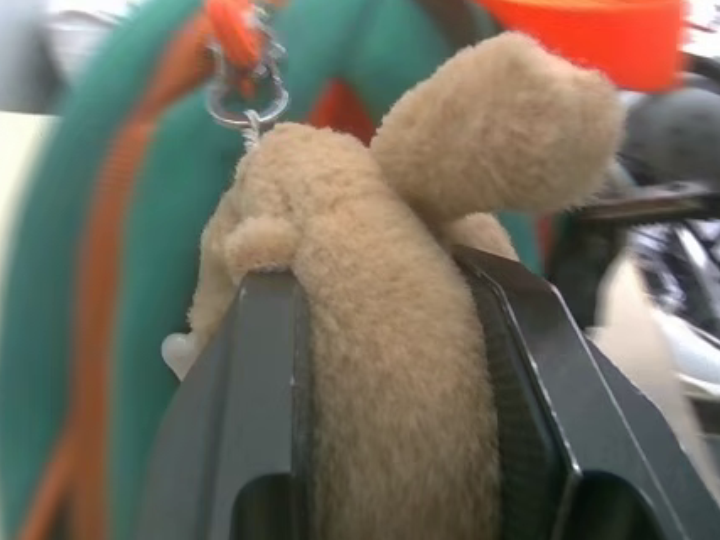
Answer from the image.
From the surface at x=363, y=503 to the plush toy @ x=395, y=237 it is 3.2 centimetres.
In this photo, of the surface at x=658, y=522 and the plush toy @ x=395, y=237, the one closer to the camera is the surface at x=658, y=522.
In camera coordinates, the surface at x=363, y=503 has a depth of 7.0 centimetres.
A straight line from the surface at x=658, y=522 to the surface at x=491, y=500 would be 1.7 centimetres long.
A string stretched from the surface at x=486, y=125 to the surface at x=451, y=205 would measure 1.3 centimetres.
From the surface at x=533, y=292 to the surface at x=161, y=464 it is 4.5 centimetres.
